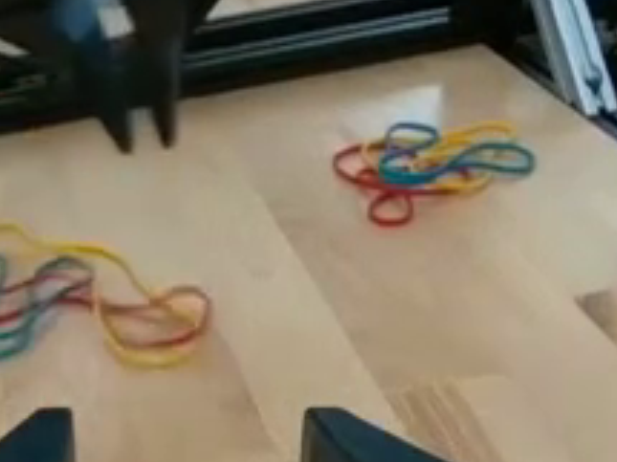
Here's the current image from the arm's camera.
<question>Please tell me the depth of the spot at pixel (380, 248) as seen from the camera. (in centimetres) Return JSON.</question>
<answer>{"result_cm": 44.2}</answer>
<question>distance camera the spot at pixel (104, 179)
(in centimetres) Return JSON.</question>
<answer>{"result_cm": 49.5}</answer>
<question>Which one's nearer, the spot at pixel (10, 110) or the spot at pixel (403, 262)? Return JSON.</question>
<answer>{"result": "spot at pixel (403, 262)"}</answer>
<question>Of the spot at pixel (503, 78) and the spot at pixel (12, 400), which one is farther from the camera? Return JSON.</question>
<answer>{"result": "spot at pixel (503, 78)"}</answer>
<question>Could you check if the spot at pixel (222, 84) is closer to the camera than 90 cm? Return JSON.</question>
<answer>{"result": true}</answer>
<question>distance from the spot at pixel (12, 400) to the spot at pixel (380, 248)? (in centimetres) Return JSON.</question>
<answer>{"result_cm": 18.2}</answer>
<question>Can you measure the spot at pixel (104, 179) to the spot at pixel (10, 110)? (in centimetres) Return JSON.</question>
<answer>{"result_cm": 9.1}</answer>
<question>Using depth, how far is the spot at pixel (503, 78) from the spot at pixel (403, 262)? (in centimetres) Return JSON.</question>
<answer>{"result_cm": 19.7}</answer>
